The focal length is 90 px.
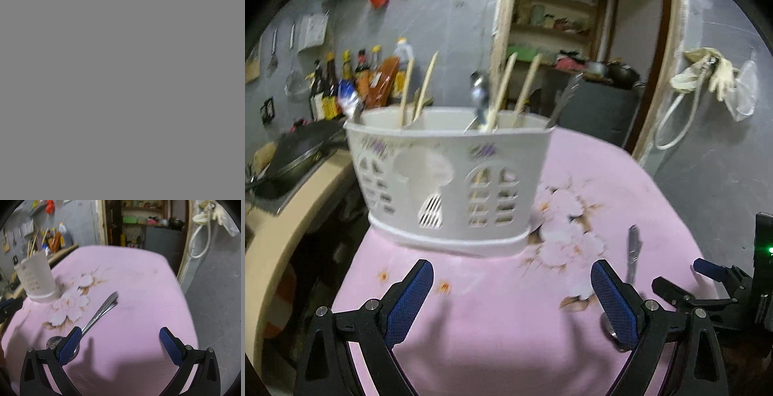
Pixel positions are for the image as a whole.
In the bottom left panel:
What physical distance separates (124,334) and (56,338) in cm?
12.0

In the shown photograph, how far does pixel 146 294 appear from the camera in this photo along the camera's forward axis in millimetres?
184

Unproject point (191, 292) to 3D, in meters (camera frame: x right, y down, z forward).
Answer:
(0.671, -0.076, 0.675)

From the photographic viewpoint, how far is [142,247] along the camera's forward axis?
1109 mm

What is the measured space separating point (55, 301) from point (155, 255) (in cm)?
39.8

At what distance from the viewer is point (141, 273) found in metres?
0.236

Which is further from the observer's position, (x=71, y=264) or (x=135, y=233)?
(x=135, y=233)

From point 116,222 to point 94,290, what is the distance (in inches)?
57.15

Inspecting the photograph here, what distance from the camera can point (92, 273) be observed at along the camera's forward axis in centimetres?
25.4

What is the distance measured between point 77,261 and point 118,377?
39.1 centimetres

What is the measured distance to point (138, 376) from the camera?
90 millimetres

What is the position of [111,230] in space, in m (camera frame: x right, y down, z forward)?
(-0.115, -1.027, 1.059)

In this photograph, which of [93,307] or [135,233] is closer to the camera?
[93,307]

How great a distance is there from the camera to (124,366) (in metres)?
0.101

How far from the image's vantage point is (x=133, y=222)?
4.034ft

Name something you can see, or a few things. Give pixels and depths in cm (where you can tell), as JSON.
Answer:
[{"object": "grey floor", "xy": [215, 305]}, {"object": "holder", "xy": [36, 278]}, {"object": "metal spoon", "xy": [97, 315], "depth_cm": 15.9}]

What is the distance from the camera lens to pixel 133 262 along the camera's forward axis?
28.5 centimetres

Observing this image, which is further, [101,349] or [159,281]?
[159,281]
